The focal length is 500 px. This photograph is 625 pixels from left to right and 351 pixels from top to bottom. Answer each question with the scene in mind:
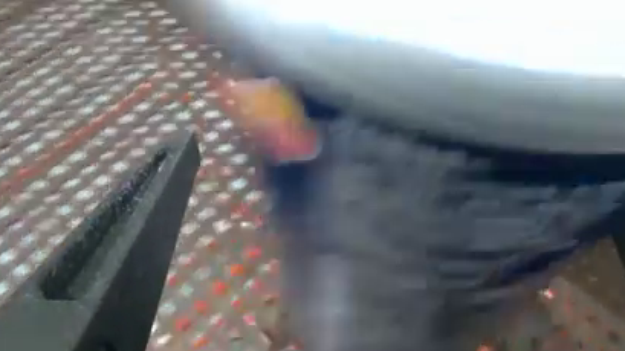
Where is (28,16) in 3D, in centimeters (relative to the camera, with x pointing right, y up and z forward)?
(-18.4, 10.4, 33.9)

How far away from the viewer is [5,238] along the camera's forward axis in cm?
27.3

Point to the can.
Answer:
(445,280)

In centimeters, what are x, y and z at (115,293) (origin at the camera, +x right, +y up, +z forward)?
(-3.3, -2.0, 8.6)

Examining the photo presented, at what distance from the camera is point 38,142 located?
29.8cm

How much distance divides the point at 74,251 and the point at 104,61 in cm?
26.0

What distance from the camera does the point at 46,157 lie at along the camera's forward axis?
0.963ft

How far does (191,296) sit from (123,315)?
16.8 centimetres

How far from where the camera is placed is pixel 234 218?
0.268 metres

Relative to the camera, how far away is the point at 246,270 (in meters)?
0.255

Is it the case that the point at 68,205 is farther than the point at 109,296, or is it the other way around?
the point at 68,205

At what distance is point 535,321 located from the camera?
232mm

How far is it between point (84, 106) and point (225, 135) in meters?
0.088

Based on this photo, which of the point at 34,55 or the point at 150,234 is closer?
the point at 150,234

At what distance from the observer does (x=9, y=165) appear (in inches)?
11.52

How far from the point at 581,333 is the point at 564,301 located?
0.054ft

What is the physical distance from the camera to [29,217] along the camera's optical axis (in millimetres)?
278
